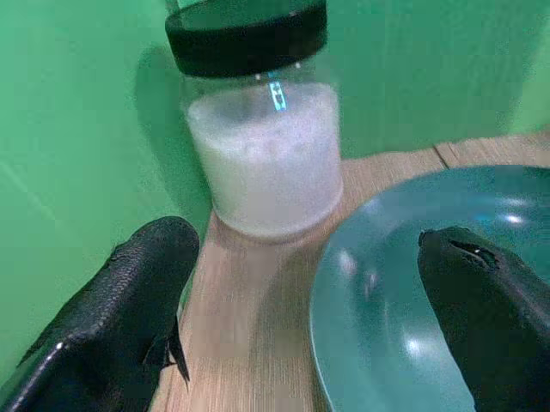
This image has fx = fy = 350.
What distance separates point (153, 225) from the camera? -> Estimated at 3.5 in.
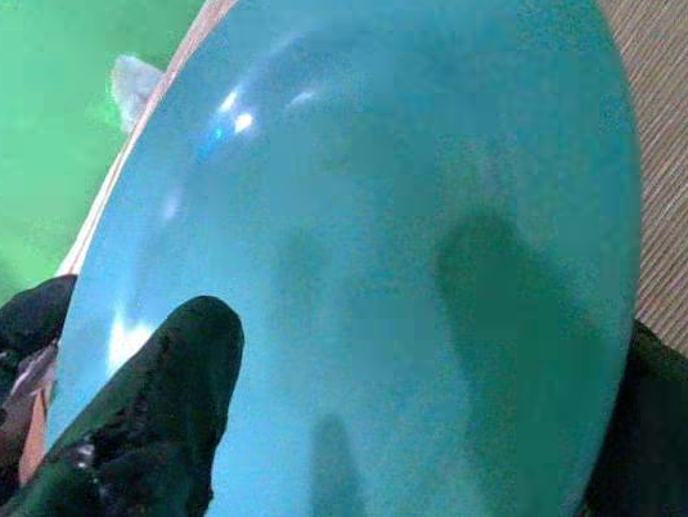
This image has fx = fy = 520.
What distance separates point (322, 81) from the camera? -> Estimated at 6.7 in.
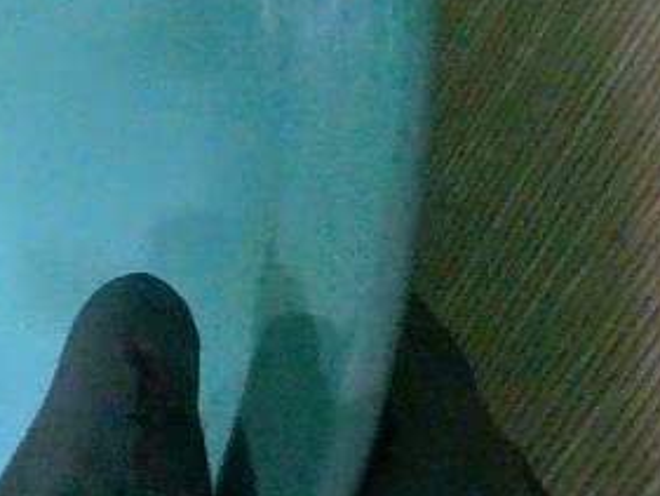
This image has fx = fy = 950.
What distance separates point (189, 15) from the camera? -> Estimated at 4.8 in.
